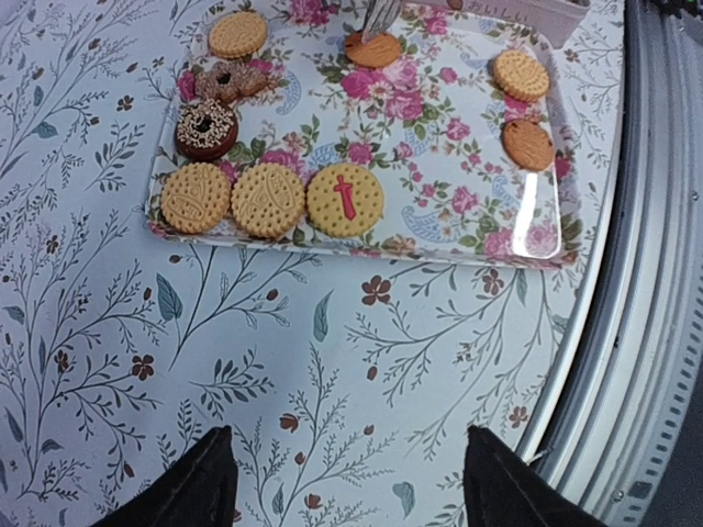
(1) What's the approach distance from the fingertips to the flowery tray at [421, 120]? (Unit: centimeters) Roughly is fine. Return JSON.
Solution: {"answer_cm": 20}
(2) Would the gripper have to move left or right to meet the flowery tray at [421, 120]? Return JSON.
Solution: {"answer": "right"}
